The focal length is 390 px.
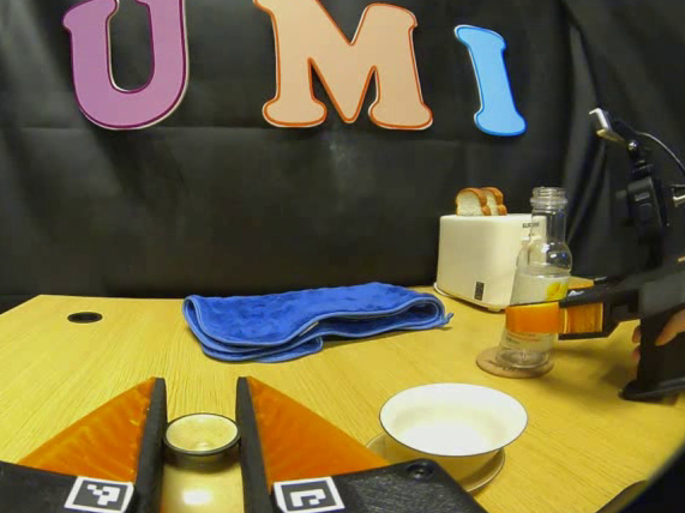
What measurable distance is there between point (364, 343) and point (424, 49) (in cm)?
65.5

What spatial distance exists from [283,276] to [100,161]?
0.411 m

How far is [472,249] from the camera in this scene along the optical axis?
2.132 ft

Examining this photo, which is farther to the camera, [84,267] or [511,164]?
[511,164]

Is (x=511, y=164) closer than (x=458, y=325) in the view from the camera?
No

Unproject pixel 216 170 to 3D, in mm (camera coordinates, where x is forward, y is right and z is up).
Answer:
(616, -212, 167)

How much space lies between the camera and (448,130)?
2.434ft

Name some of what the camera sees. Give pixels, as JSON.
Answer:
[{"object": "teacup lid", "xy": [199, 505]}, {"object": "open white teacup", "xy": [454, 421]}, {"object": "bottle", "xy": [538, 285]}]

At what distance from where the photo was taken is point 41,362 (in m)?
0.294

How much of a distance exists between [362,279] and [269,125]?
0.368 m

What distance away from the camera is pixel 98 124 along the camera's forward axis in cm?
52.4

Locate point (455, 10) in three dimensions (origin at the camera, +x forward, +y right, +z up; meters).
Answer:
(0.702, 0.329, 0.605)

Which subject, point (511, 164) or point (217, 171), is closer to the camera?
point (217, 171)

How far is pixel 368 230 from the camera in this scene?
72.5 cm

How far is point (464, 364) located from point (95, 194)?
64.6 cm

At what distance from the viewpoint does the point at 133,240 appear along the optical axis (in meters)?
0.600

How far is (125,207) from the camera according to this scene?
0.585 metres

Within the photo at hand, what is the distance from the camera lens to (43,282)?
0.553m
